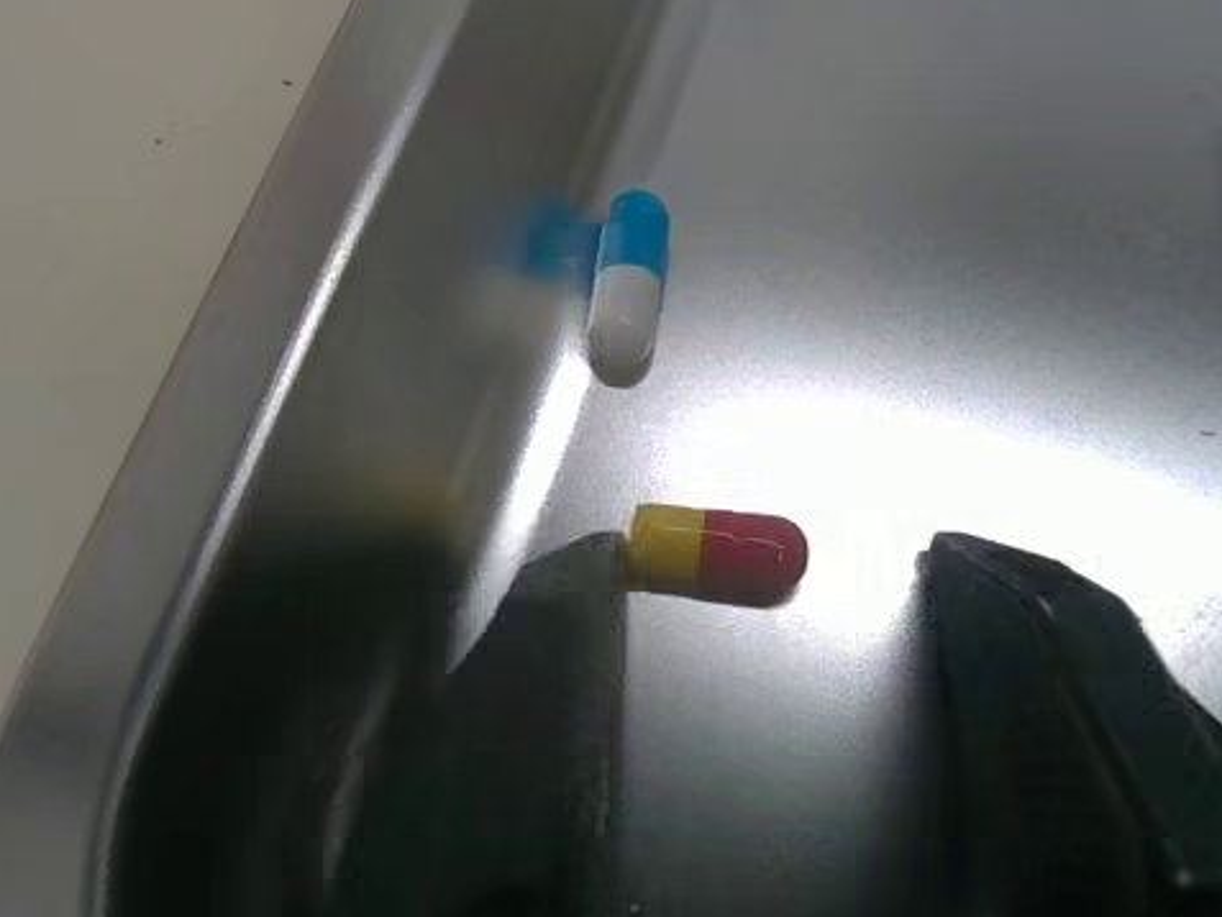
Measure the red-yellow capsule at [723, 557] for me, longest side. In centimetres, please. 1.8cm
Find the depth of the red-yellow capsule at [723, 557]. In centimetres, please. 10.2cm
